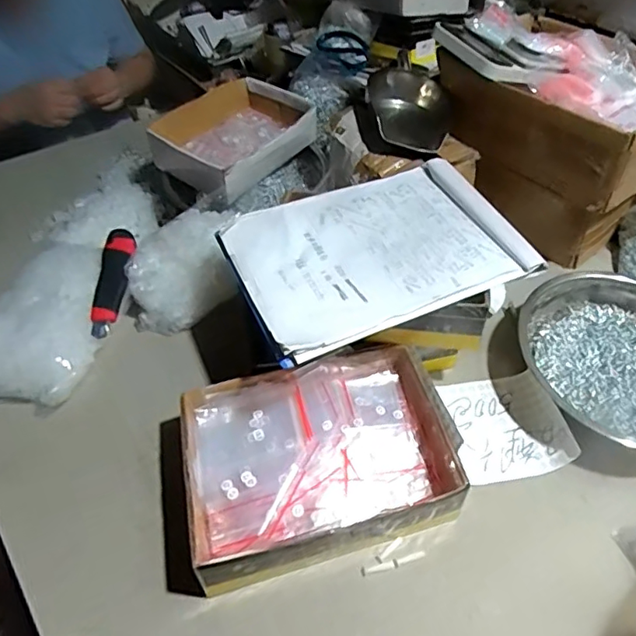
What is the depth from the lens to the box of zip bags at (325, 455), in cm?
55.2
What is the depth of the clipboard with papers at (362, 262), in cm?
61.0
